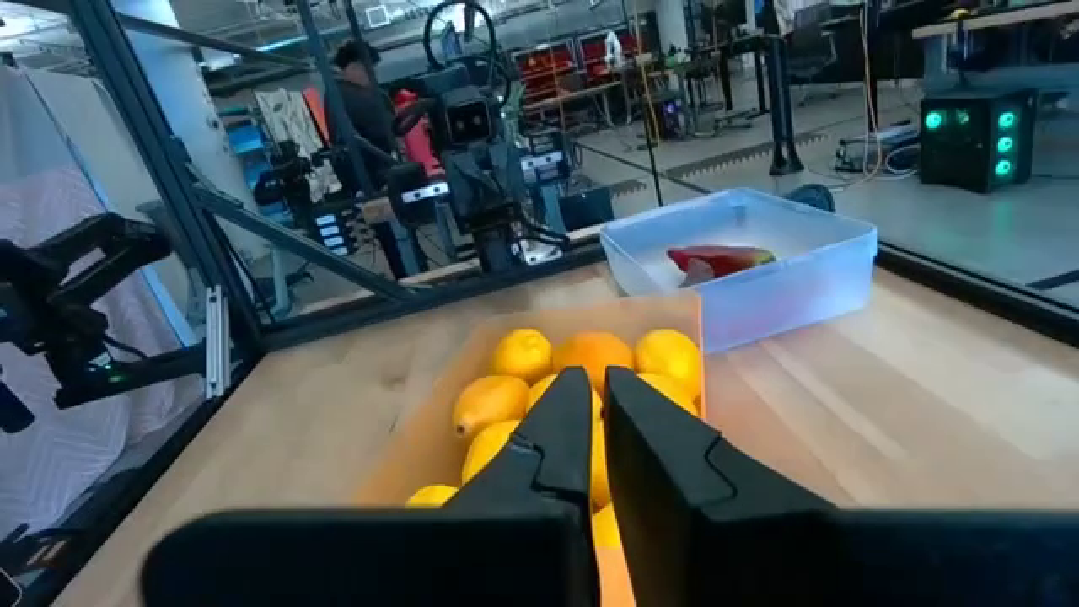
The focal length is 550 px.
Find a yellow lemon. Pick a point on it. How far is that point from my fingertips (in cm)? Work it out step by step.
Where the fingertips would meet: at (593, 396), depth ≈ 10.9 cm
Yellow lemon: at (665, 353), depth ≈ 37.9 cm
Ahead = object depth − fingertip depth = 37.9 − 10.9 = 27.0 cm
Right of the fingertips ≈ 7.6 cm
Down from the fingertips ≈ 1.6 cm
Distance = √(ahead² + right² + down²) = √(27.0² + 7.6² + 1.6²) = 28.1 cm
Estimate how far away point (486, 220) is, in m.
0.74
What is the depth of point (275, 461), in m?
0.48
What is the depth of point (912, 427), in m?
0.32
